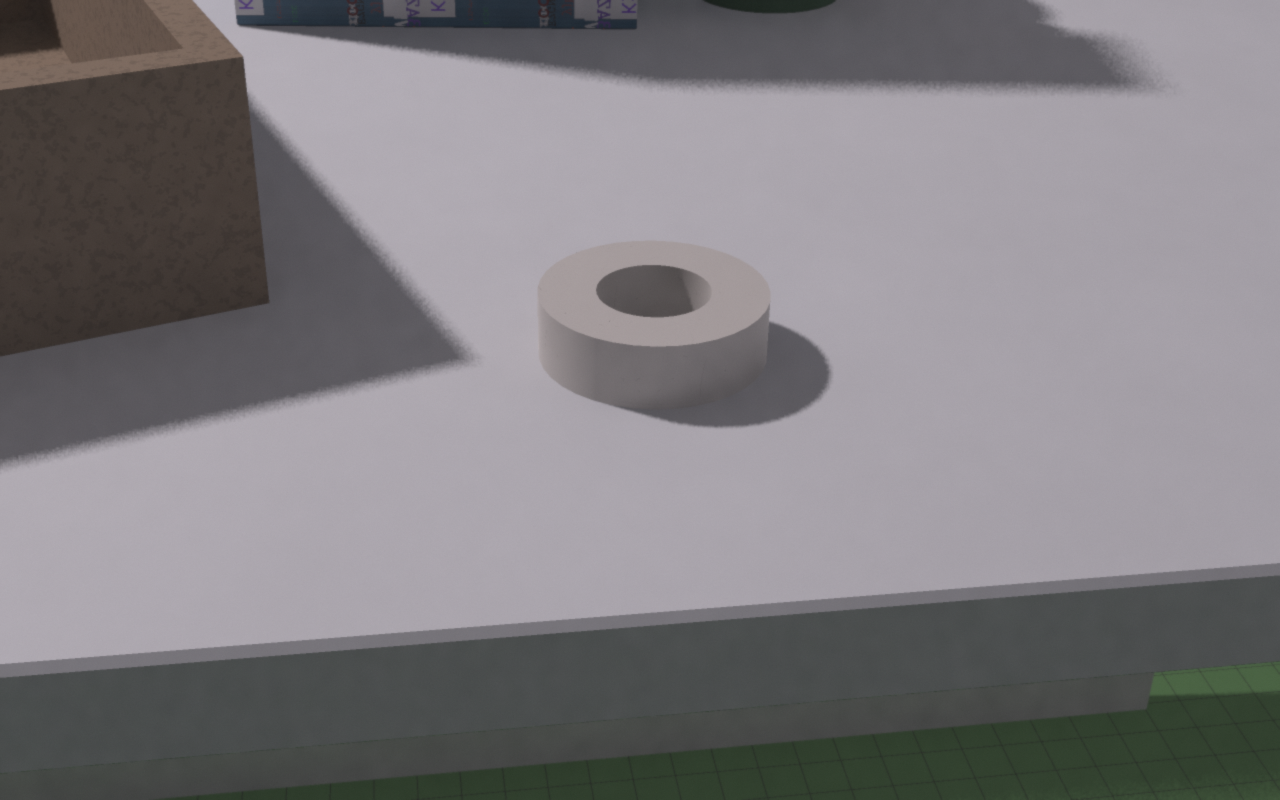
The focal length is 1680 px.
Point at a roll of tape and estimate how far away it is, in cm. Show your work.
Pixel: (653, 347)
Endpoints: (538, 325), (768, 325)
Apparent size = 768 − 538 = 230 px
True size ≈ 6.2 cm
Distance from the camera = focal length × true size ÷ apparent size = 1680 × 6.2 ÷ 230 = 45.3 cm
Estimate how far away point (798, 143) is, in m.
0.607
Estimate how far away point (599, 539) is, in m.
0.393
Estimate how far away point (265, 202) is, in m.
0.554
